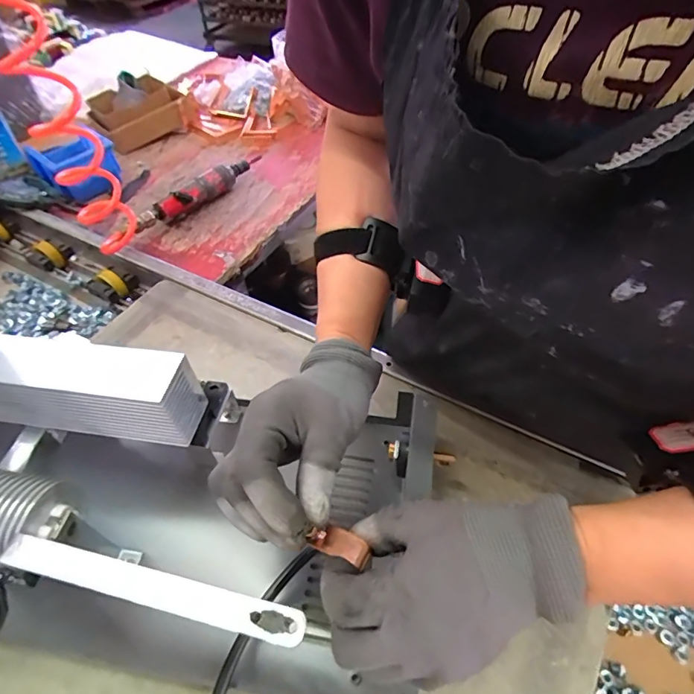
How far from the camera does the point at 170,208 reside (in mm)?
730

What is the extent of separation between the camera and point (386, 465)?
0.430 metres

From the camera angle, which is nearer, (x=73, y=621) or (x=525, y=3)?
(x=525, y=3)

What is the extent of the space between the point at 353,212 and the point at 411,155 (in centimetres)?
16.6

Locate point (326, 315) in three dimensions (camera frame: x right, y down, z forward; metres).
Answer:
(-0.015, -0.023, 0.336)

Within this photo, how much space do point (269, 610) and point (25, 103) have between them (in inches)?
51.64

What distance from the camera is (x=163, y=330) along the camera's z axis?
574 millimetres

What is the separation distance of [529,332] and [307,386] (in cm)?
13.6

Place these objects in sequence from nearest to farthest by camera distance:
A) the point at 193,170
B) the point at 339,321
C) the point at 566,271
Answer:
the point at 566,271, the point at 339,321, the point at 193,170

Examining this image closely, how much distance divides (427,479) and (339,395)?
0.393 feet

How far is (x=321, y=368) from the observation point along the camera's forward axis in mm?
308

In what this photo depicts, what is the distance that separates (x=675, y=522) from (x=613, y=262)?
128mm

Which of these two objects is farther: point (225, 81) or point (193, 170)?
point (225, 81)

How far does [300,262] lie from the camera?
1179 mm

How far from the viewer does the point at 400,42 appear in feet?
0.667

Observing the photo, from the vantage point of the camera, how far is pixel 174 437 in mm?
362

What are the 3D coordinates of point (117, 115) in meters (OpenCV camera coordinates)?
(-0.471, -0.476, 0.939)

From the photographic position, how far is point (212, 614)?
25.8 cm

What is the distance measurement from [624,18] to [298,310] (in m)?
1.011

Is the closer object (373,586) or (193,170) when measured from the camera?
(373,586)

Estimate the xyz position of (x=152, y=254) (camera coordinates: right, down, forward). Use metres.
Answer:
(-0.294, -0.140, 0.690)

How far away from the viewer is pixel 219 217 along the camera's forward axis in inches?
29.61

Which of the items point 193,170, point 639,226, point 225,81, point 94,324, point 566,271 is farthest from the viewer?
point 225,81
